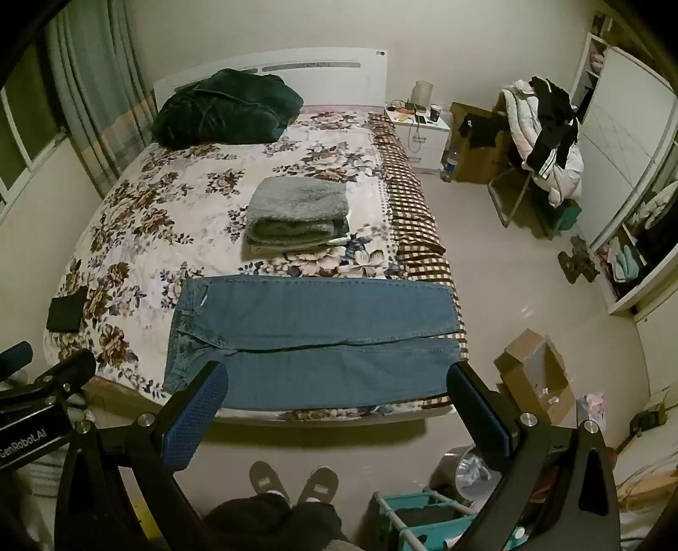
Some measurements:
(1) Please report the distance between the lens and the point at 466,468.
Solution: 756 millimetres
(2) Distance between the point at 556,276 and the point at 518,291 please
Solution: 492 millimetres
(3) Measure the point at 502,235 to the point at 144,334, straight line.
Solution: 2049 millimetres
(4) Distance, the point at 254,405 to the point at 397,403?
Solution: 342 millimetres
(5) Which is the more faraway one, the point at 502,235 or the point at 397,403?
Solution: the point at 502,235
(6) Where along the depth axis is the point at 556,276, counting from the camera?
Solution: 1416 millimetres
